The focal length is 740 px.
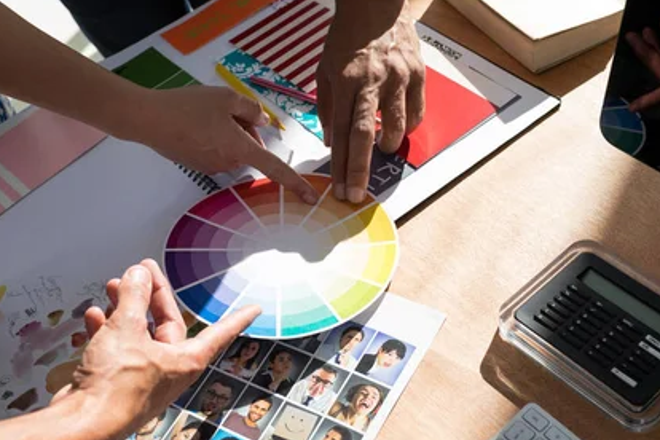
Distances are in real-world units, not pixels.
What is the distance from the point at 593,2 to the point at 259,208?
486 mm

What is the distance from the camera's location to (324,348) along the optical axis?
0.70m

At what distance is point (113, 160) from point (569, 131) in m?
0.54

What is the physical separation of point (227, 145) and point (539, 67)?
1.31 feet

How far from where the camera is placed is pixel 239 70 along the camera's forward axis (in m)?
0.98

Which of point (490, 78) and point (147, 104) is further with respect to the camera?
point (490, 78)

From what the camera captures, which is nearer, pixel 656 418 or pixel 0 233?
pixel 656 418

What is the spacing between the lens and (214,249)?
2.55 feet

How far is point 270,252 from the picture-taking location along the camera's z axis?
768 mm

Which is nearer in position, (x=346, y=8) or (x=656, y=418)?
(x=656, y=418)

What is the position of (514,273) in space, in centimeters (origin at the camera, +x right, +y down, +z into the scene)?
(18, 5, 75)

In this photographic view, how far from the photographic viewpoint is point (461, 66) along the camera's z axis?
3.09ft

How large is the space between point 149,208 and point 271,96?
0.73 ft

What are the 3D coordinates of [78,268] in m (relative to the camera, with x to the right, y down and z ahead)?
(-0.27, 0.05, 0.79)

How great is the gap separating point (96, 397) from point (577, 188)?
0.54 meters

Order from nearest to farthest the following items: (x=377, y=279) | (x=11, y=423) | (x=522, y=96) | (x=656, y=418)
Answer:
(x=11, y=423) → (x=656, y=418) → (x=377, y=279) → (x=522, y=96)

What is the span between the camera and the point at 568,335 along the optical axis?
26.6 inches

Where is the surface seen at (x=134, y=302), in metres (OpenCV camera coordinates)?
(-0.17, 0.07, 0.64)

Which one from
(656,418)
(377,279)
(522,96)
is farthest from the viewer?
(522,96)

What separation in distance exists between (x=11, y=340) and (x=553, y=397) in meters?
0.53

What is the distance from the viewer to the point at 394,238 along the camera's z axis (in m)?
0.78

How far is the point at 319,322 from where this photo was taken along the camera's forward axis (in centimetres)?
71

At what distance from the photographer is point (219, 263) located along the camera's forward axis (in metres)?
0.76
